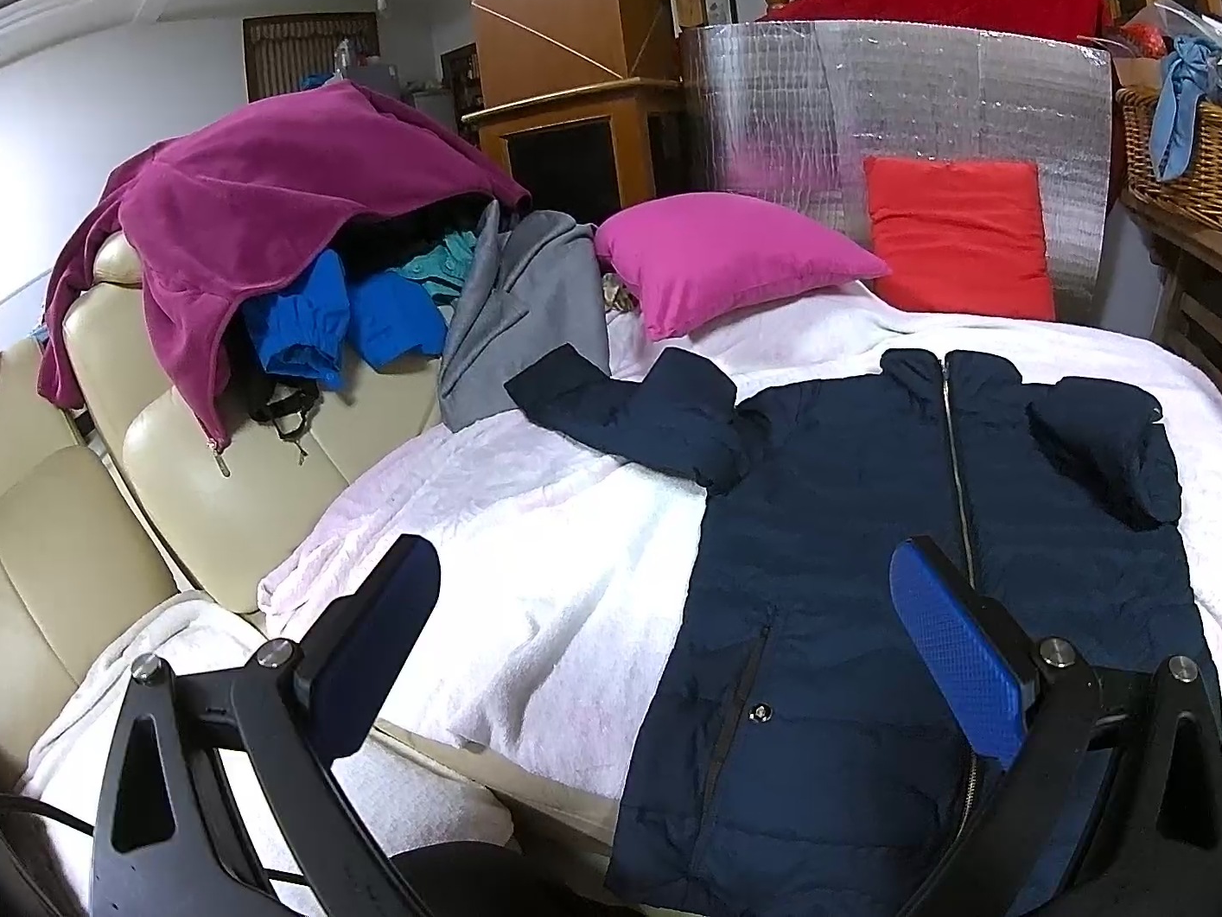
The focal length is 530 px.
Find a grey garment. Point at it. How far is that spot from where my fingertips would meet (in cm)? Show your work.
Where the fingertips would meet: at (659, 525), depth ≈ 13.1 cm
Grey garment: at (530, 298), depth ≈ 82.1 cm
Ahead = object depth - fingertip depth = 82.1 - 13.1 = 69.0 cm
Right of the fingertips ≈ -20.6 cm
Down from the fingertips ≈ -17.6 cm
Distance = √(ahead² + right² + down²) = √(69.0² + (-20.6)² + (-17.6)²) = 74.1 cm
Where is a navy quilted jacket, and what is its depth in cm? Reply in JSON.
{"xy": [803, 774], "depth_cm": 25.6}
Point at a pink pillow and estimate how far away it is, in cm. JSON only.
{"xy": [703, 255], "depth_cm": 71.4}
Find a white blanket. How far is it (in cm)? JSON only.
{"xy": [568, 548], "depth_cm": 47.0}
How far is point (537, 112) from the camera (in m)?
1.031
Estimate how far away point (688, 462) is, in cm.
48.0
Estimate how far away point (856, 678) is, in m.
0.303
